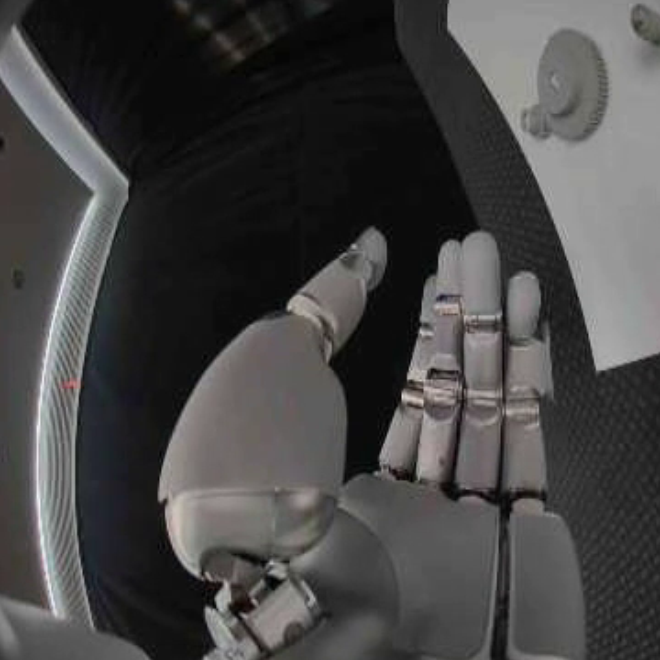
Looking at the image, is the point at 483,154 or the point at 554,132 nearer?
the point at 554,132

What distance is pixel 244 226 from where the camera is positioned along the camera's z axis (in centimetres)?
100.6

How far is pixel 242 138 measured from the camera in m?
1.24

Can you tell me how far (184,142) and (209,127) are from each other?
0.21 meters

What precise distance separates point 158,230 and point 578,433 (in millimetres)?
1623

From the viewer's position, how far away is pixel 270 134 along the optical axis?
1194 millimetres

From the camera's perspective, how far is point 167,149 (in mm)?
1411

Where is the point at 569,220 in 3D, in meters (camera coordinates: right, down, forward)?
(0.172, -0.067, 0.122)

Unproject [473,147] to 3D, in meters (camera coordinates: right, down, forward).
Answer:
(0.187, -0.201, 0.267)

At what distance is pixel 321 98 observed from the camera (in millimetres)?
1145

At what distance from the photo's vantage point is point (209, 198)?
1.14m

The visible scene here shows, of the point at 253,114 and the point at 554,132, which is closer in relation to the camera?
the point at 554,132

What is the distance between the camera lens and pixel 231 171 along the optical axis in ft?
3.83

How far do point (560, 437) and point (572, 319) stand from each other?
97mm

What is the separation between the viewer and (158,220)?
1.19 metres

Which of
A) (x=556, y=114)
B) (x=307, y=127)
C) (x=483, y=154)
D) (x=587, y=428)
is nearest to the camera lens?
(x=556, y=114)

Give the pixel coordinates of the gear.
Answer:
[569, 74]

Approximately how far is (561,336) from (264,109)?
1.68 meters
